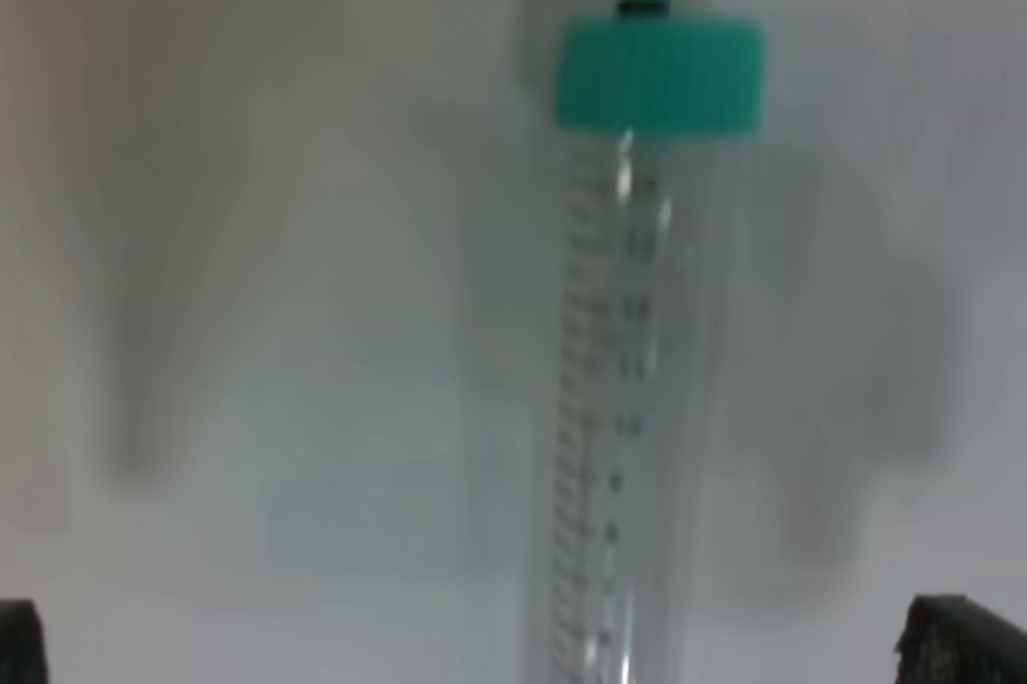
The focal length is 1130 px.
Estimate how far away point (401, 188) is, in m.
0.127
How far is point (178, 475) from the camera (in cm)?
13.5
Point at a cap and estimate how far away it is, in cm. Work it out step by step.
Pixel: (660, 73)
Opposite edges: (557, 63), (762, 84)
Span in the image = sqrt((762 - 557)^2 + (84 - 63)^2) = 206 px
Actual span ≈ 2.0 cm
Depth = focal length * actual span / span in the image = 1130 * 2.0 / 206 = 11.0 cm
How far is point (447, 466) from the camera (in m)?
0.134
